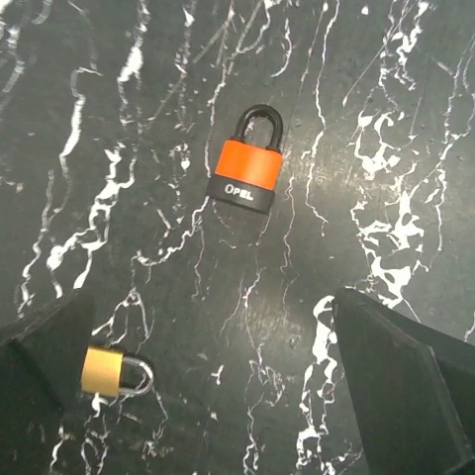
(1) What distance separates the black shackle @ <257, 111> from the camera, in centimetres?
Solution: 30.2 centimetres
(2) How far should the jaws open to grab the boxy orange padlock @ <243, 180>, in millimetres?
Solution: 42 millimetres
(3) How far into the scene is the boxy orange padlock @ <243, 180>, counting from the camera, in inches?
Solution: 11.5 inches
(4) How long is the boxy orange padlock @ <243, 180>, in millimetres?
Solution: 75 millimetres
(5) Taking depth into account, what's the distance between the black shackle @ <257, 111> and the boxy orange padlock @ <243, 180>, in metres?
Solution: 0.053 metres
